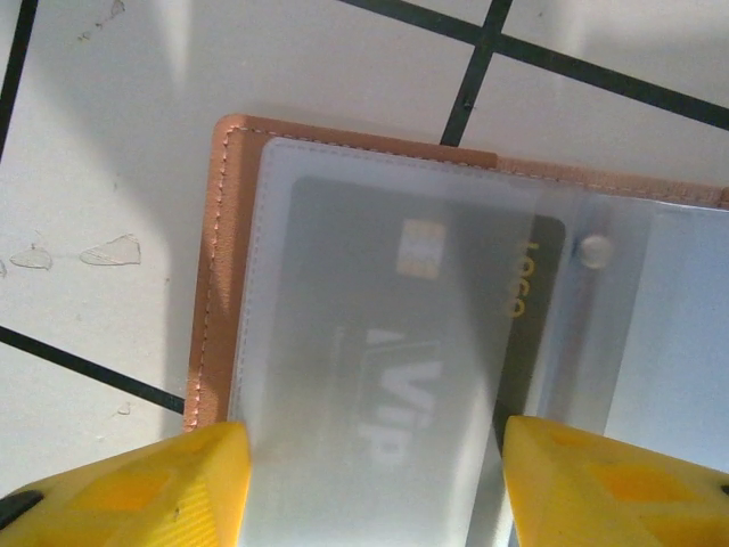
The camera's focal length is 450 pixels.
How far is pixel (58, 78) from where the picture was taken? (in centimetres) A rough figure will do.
10 centimetres

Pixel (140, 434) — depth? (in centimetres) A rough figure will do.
11 centimetres

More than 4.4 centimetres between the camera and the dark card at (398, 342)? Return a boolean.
true

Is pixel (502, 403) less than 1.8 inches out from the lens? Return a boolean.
false

